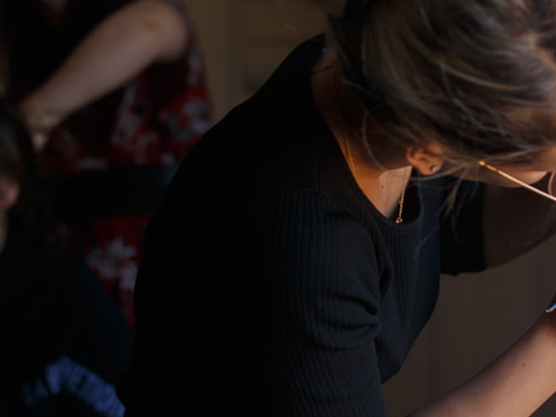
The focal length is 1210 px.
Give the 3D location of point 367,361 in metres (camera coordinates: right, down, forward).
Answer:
(0.08, 0.13, 1.03)

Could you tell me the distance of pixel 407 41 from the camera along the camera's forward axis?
92cm

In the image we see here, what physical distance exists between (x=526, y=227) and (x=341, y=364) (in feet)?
1.61

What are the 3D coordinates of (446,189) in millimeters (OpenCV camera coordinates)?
(202, -23, 1440)

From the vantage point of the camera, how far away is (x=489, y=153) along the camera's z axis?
3.06ft

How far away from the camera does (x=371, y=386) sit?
1.04m

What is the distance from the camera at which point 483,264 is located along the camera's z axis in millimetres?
1471

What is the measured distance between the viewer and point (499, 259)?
1.47 m

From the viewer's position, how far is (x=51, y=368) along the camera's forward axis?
1888mm

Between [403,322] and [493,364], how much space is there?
0.14 meters

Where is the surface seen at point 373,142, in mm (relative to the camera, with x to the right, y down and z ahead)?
(82, -57, 1038)

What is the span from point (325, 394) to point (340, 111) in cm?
25

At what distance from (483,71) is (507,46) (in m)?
0.02

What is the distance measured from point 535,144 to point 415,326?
15.4 inches

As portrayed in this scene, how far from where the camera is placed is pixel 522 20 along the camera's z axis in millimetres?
897

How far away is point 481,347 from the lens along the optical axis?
3.22m

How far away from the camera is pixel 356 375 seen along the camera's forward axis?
1.02 meters
